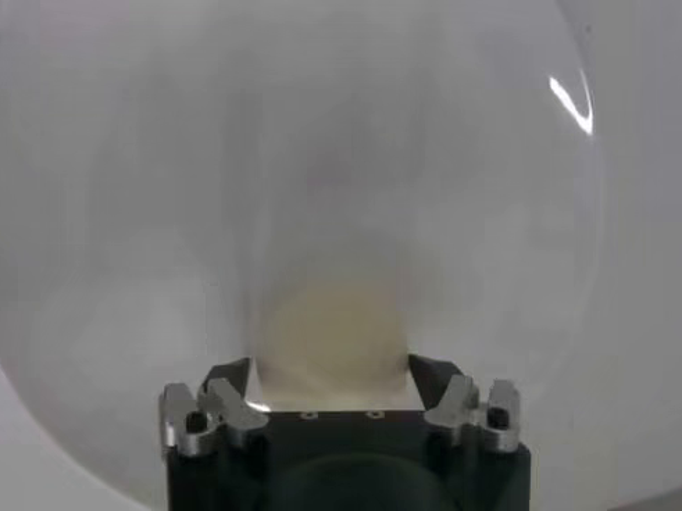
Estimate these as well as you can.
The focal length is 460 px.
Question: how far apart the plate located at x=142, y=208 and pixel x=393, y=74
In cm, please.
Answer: Approx. 14.2 cm

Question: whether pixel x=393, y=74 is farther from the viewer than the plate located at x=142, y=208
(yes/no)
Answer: Yes

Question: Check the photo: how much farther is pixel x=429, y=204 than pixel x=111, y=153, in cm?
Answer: Approx. 6.0 cm

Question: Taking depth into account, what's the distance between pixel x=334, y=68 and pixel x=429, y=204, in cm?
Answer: Approx. 8.8 cm

